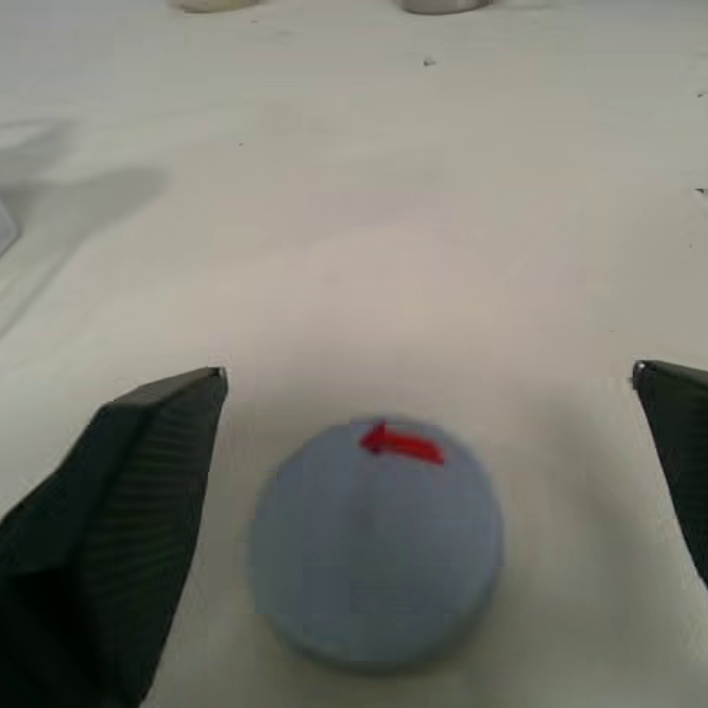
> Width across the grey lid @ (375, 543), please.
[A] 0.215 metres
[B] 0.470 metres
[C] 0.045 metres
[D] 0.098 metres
[C] 0.045 metres
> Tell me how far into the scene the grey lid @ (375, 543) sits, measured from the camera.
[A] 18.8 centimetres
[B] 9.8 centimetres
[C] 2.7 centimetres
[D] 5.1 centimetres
[B] 9.8 centimetres
